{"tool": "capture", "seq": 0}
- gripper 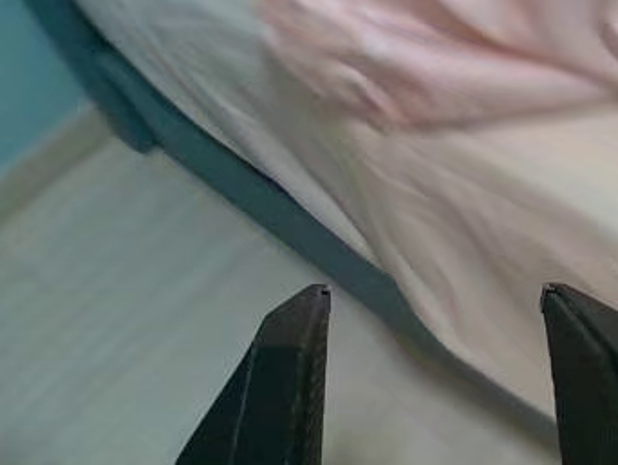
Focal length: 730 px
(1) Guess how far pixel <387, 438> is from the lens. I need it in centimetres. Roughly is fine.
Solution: 77 centimeters
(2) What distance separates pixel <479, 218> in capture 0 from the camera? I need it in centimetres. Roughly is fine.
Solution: 42 centimeters
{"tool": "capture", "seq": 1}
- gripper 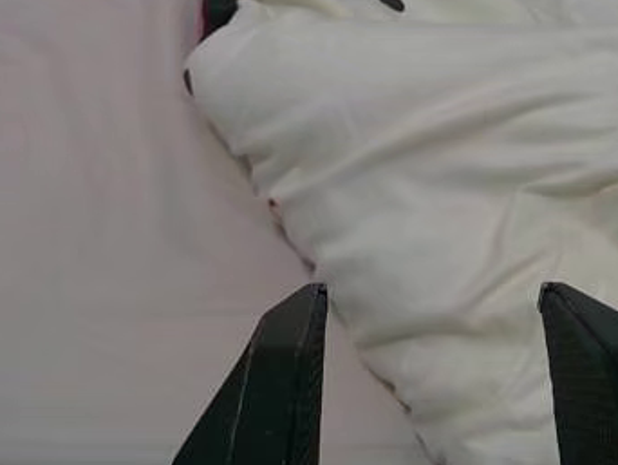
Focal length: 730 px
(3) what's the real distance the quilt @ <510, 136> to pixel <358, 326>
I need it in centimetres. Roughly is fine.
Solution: 11 centimeters
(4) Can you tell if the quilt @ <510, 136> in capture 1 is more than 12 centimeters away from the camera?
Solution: yep
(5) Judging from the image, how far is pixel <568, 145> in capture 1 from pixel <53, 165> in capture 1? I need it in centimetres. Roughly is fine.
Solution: 33 centimeters
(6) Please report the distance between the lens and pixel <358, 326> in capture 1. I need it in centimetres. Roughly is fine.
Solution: 33 centimeters
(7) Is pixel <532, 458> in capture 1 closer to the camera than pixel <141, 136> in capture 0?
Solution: yep
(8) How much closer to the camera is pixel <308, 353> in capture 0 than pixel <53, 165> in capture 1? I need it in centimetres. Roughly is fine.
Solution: 40 centimeters
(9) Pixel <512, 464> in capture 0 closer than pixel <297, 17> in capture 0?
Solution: nope
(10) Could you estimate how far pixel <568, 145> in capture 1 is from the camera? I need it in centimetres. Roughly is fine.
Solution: 28 centimeters
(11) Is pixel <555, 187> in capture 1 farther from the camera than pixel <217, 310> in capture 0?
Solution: nope
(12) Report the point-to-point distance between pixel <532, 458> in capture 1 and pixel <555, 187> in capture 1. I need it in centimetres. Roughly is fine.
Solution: 10 centimeters
